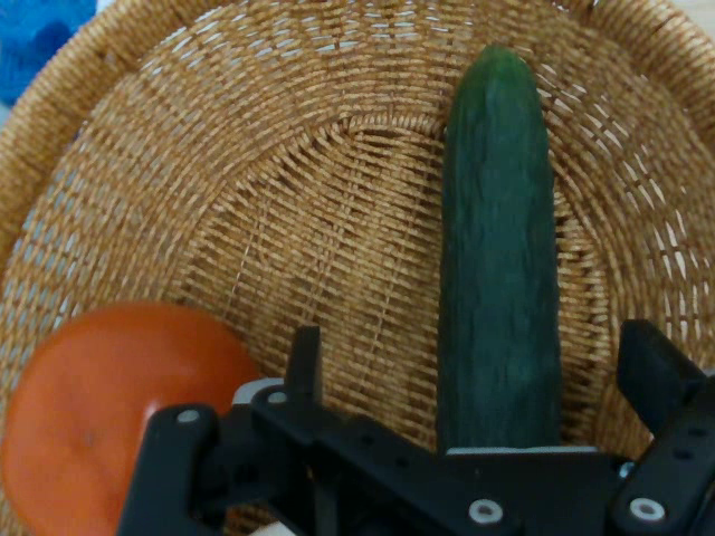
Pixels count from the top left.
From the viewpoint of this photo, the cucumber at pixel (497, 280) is 0.210 metres away.
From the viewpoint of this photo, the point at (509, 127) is 0.219 metres away.
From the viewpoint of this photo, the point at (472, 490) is 0.099 metres away.
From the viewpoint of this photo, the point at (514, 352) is 0.204 metres away.
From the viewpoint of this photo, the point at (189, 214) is 0.278 metres away.
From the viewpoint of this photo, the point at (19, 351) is 0.252 metres away.
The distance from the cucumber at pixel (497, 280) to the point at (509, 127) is 0.051 metres.
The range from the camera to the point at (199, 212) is 0.277 metres.
